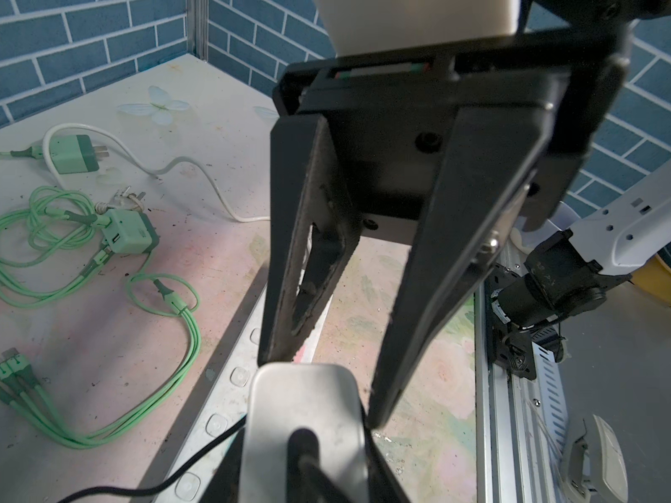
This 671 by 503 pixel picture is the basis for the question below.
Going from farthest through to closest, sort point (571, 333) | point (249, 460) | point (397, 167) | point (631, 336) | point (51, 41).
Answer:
1. point (631, 336)
2. point (571, 333)
3. point (51, 41)
4. point (397, 167)
5. point (249, 460)

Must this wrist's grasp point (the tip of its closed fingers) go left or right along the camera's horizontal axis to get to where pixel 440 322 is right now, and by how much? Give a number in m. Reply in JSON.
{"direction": "right", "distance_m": 0.048}

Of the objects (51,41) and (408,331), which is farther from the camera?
(51,41)

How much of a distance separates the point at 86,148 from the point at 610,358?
863 mm

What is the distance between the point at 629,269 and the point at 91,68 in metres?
0.808

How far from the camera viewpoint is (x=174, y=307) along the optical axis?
0.891 ft

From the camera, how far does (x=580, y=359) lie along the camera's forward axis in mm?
501

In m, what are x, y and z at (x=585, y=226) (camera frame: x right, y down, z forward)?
(0.288, -0.025, 0.376)

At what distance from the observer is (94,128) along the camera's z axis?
0.358 m

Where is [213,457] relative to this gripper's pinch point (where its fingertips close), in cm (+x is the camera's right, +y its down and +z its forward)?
(-8.4, 9.5, 11.4)

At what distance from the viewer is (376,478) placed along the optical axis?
6.7 centimetres

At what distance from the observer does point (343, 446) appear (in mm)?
71

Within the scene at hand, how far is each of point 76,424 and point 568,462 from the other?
20.83 inches

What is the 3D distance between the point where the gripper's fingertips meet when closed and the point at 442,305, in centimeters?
6.5

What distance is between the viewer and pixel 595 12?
13.7 centimetres

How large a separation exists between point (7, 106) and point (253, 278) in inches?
16.68

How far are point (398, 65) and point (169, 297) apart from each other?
0.276 m

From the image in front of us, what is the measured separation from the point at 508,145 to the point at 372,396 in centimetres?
6.7

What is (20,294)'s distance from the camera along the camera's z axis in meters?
0.236

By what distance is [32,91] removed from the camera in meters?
0.382

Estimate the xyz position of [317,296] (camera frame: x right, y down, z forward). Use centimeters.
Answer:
(-0.8, 1.8, 11.3)

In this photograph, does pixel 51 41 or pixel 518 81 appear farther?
pixel 51 41

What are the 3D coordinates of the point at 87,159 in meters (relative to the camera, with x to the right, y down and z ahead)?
(-0.321, -0.112, 0.334)

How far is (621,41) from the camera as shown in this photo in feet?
0.260

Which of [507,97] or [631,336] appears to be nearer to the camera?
[507,97]

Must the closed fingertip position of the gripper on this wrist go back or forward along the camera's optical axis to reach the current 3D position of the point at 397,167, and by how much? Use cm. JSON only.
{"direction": "forward", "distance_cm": 2.0}

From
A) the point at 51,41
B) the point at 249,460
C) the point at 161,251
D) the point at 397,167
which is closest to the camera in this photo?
the point at 249,460
